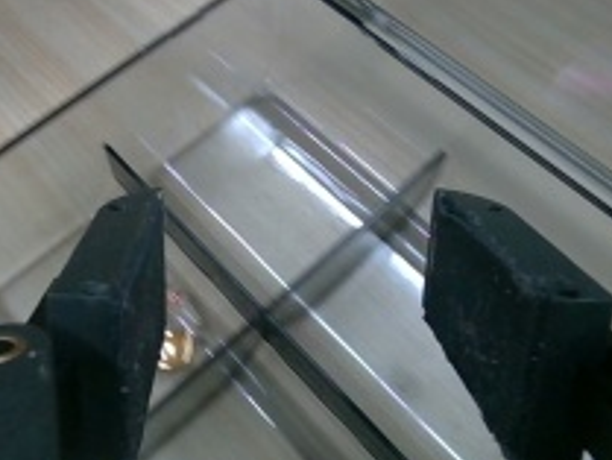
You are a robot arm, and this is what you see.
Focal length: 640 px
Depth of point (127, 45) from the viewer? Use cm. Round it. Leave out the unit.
20
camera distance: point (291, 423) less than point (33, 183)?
Yep
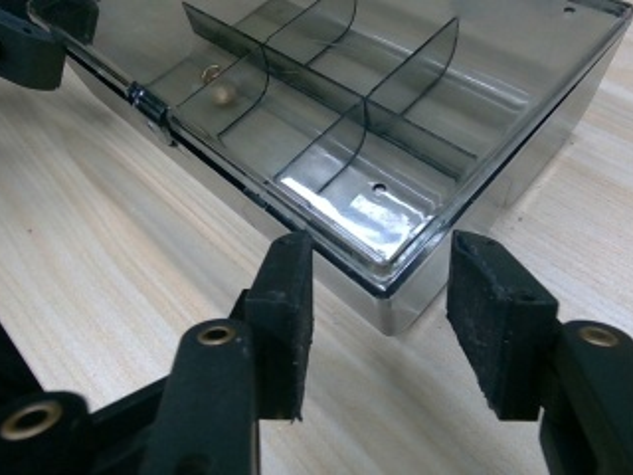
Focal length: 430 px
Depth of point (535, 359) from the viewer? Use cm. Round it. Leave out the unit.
7
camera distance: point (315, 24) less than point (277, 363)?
Nope
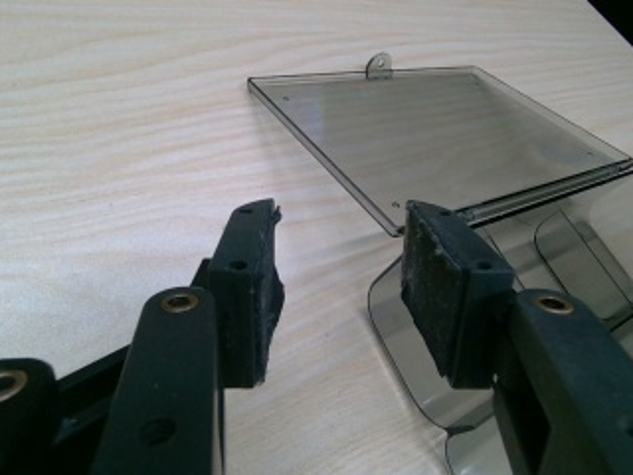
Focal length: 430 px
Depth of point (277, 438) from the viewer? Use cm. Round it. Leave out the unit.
14
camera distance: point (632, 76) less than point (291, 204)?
Nope
